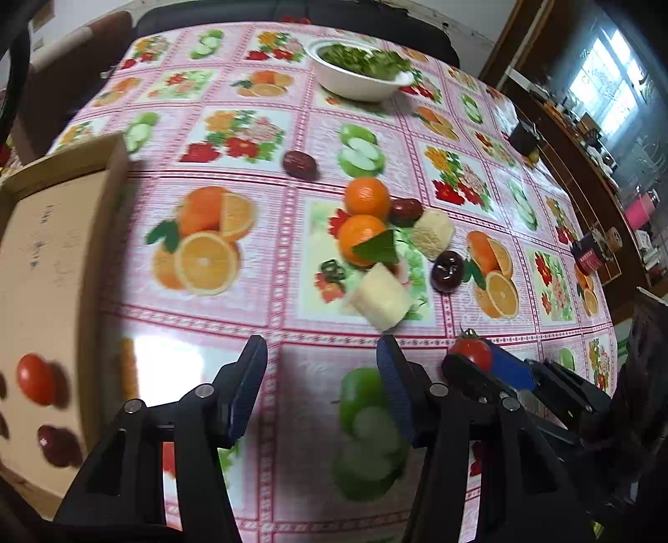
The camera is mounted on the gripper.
From where this photo was taken, how far away is the surface at x=164, y=325 (cm)? Digits only.

13.6

I'm trying to tell which is farther from the camera, the surface at x=406, y=447 or the surface at x=310, y=151.

surface at x=310, y=151

Give the depth of the surface at x=361, y=353 relative to the camera. Use cm. Digits only.

15.4

